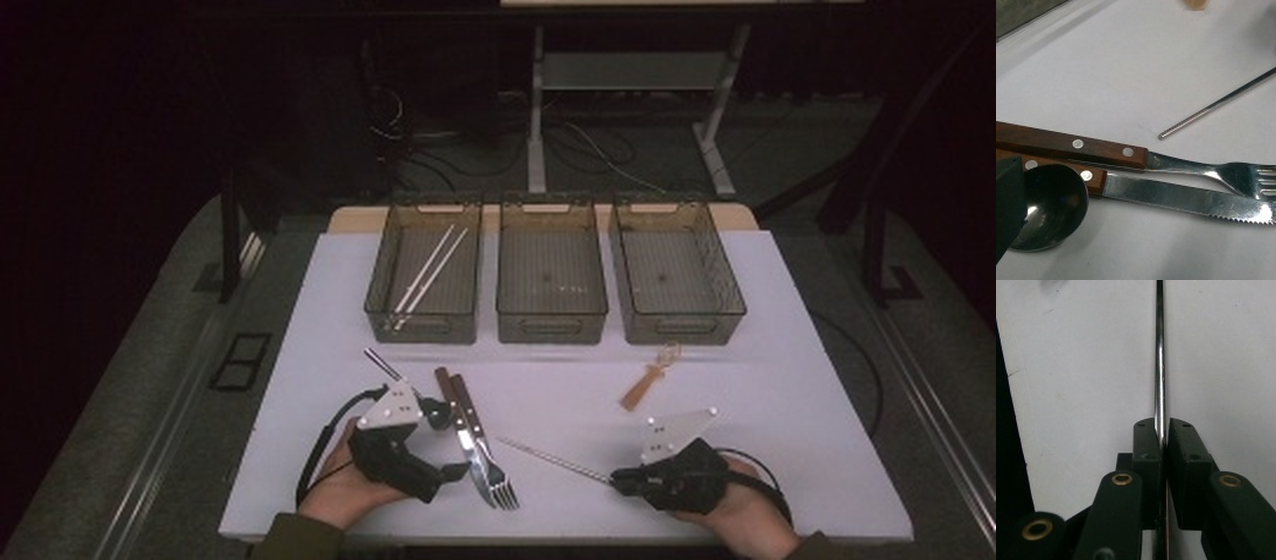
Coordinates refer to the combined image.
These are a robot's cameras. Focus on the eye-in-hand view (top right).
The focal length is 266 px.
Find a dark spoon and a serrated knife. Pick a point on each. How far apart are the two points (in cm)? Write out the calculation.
Dark spoon: at (1050, 204), depth ≈ 11.6 cm
Serrated knife: at (1176, 198), depth ≈ 13.3 cm
Offset across the image ≈ 5.8 cm
Depth offset = 13.3 − 11.6 = 1.7 cm
Total distance = √(offset across the image² + depth offset²) = √(5.8² + 1.7²) = 6.0 cm
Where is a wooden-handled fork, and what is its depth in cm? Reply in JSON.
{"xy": [1211, 170], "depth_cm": 14.6}
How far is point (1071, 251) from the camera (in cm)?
11.7
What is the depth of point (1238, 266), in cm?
12.0
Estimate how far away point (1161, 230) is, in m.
0.127
